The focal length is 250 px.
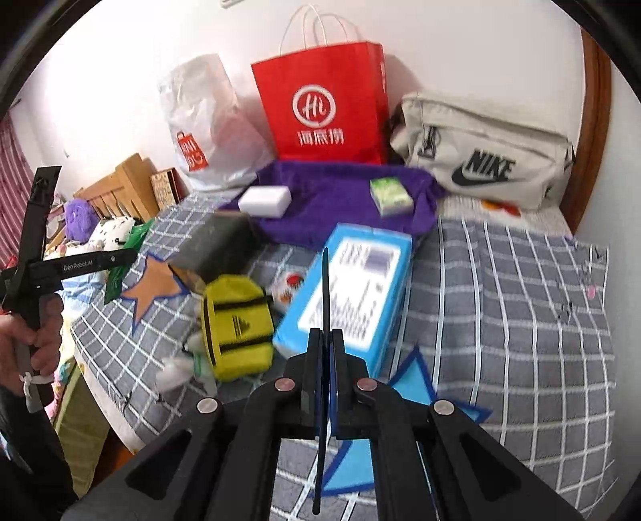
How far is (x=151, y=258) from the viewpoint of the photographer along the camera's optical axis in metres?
0.409

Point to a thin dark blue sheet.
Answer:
(325,305)

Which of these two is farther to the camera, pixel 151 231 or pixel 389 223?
pixel 151 231

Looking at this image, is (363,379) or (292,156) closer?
(363,379)

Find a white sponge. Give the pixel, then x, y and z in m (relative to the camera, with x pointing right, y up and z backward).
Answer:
(265, 200), at (-0.100, 0.118, -0.386)

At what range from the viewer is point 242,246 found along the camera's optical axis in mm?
336

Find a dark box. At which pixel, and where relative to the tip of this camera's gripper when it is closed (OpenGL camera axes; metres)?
[216, 245], offset (-0.143, 0.073, -0.168)

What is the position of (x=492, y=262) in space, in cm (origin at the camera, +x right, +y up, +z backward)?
(22.8, 1.4, -28.2)

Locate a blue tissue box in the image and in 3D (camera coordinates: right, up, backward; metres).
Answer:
(353, 289), at (0.025, -0.015, -0.221)

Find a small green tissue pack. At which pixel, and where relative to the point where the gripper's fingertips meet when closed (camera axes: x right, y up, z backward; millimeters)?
[391, 196], offset (100, 153, -230)

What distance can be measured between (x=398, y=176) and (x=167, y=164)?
2.874ft

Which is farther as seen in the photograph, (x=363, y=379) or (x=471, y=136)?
(x=471, y=136)

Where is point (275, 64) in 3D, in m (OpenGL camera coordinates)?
(-0.094, 0.385, -0.327)

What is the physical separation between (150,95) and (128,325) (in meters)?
0.796

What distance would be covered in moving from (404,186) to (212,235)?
32.3cm

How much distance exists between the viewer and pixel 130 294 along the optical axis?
1.161 ft

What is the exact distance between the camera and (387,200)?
0.356m

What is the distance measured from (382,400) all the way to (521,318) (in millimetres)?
255

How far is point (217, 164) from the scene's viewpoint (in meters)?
0.459

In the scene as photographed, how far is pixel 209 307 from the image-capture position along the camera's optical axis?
0.781ft

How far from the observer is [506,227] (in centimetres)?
31.9

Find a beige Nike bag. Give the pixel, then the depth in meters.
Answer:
(489, 156), 0.311 meters

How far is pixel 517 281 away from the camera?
25.4 centimetres
